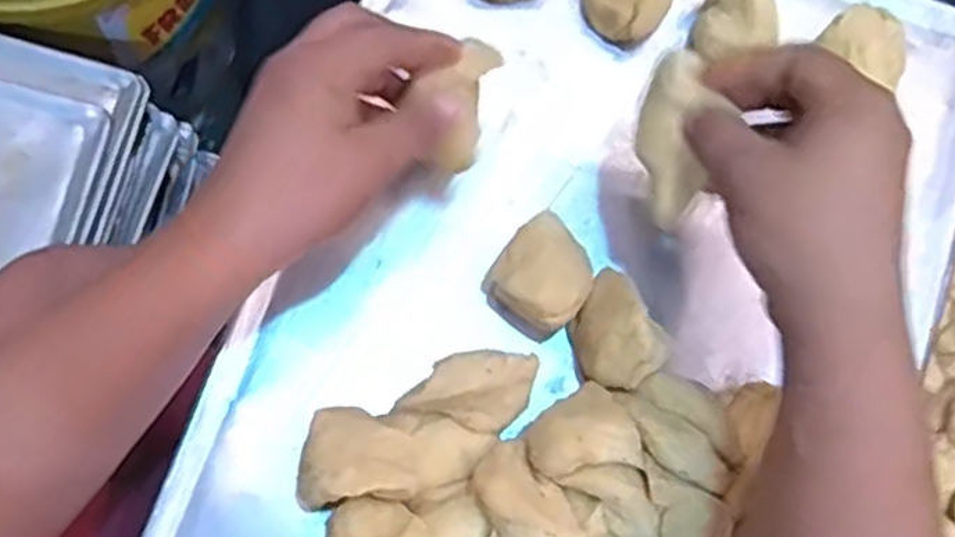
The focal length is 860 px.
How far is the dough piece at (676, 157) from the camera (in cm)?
38.0
